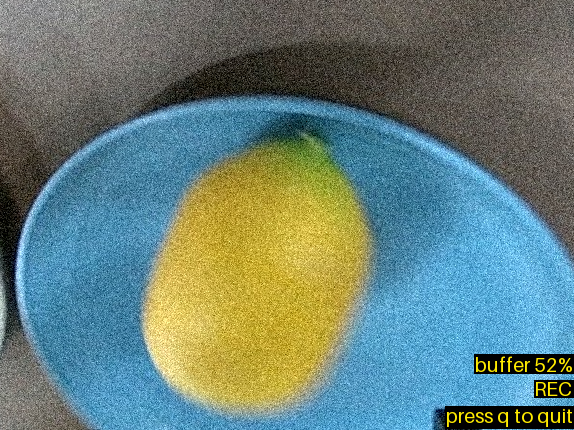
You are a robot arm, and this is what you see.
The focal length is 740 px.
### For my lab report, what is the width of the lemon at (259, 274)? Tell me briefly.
That'd be about 5.8cm.

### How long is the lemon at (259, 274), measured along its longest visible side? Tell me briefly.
Roughly 8.3cm.

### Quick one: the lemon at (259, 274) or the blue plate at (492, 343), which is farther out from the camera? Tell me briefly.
The farther one is the blue plate.

